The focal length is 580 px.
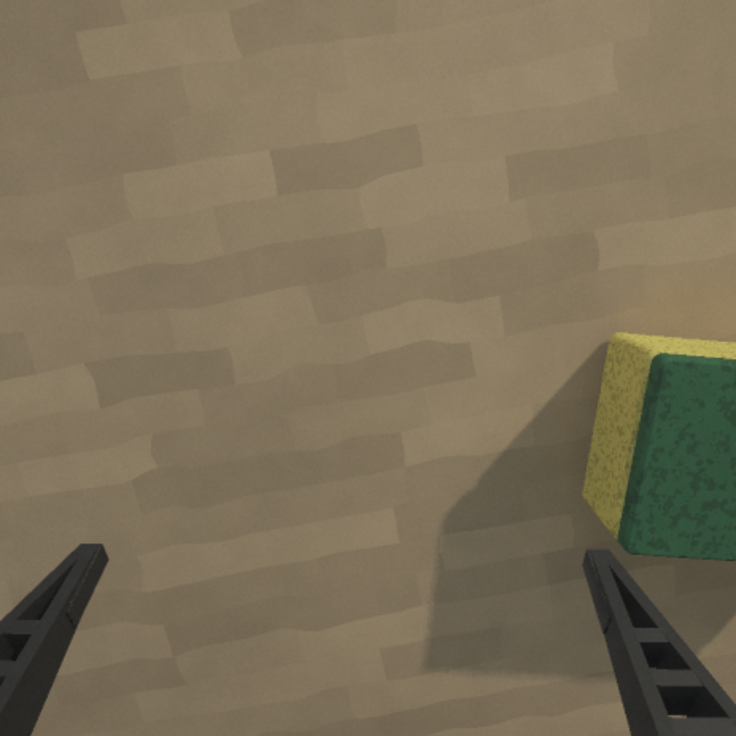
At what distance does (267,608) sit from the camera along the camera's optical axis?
0.660 ft

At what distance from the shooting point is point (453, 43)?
15.6 centimetres

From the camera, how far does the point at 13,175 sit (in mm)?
166

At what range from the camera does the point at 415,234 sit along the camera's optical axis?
17.0 cm

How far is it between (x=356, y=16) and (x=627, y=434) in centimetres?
13.7

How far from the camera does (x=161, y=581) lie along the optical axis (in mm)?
198

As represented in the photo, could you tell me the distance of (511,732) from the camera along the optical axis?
8.45 inches

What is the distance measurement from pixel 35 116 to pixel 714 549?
0.727 ft

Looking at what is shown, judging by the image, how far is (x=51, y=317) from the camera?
0.176 metres

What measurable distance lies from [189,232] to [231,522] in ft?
0.304

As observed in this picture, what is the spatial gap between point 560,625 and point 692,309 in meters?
0.116

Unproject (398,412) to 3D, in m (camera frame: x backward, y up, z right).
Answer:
(-0.184, -0.014, 0.010)

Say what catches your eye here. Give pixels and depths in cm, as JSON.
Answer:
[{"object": "sponge", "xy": [716, 450], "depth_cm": 15.1}]

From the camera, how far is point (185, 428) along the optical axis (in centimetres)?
18.5

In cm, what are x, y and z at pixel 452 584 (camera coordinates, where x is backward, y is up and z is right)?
(-19.9, -7.3, 2.9)
